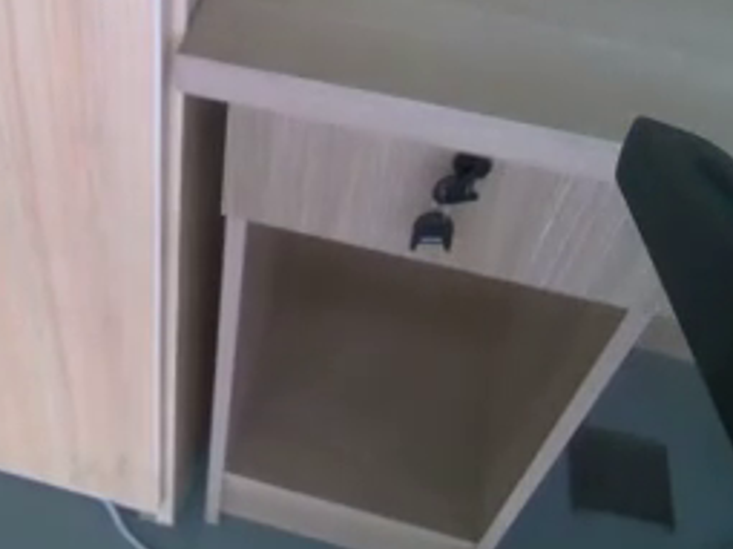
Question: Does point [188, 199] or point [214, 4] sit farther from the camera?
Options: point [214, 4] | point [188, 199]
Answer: point [188, 199]

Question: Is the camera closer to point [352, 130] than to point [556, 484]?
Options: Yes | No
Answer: Yes

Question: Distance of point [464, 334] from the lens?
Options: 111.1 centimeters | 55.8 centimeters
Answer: 111.1 centimeters

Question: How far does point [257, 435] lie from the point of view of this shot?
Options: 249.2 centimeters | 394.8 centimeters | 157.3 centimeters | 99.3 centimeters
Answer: 99.3 centimeters

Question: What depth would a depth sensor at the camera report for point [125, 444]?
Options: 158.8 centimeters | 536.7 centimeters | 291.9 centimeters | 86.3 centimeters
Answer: 86.3 centimeters

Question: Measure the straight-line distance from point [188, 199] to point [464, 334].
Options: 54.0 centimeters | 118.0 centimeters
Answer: 54.0 centimeters

